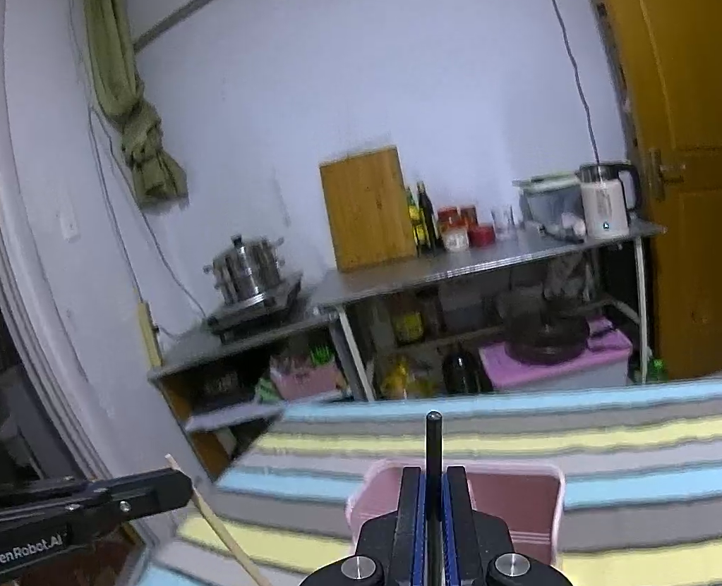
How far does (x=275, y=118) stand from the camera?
1645mm

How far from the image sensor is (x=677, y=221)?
1249mm

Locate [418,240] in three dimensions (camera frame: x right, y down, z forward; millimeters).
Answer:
(218, -206, 1664)

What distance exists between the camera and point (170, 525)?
1.276m

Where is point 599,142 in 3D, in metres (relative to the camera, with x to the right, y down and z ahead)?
(0.944, -0.670, 1.537)

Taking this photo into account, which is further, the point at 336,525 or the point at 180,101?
the point at 180,101

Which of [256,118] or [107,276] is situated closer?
[107,276]

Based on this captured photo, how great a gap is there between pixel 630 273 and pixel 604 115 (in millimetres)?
694

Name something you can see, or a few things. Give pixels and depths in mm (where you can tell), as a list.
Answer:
- black chopstick (434, 455)
- yellow door (708, 182): 1195 mm

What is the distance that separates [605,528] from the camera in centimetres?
31.0

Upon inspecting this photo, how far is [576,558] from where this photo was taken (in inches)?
11.60

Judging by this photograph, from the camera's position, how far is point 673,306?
1326 mm

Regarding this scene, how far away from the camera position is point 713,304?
131.1 centimetres

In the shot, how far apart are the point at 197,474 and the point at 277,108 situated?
1458 millimetres

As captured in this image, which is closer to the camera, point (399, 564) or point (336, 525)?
point (399, 564)

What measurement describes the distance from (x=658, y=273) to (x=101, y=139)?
2145mm

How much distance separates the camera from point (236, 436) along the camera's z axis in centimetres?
164.2

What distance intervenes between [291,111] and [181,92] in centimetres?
51.7
